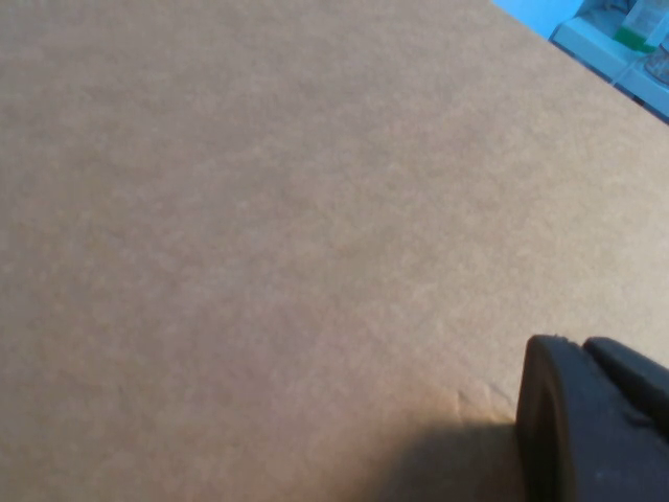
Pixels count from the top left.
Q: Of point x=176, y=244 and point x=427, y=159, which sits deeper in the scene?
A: Point x=427, y=159
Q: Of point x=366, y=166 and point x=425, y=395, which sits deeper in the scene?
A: Point x=366, y=166
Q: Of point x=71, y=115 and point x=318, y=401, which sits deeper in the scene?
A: Point x=71, y=115
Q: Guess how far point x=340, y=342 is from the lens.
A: 0.124 m
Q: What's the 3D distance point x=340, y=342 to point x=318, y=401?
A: 0.014 m
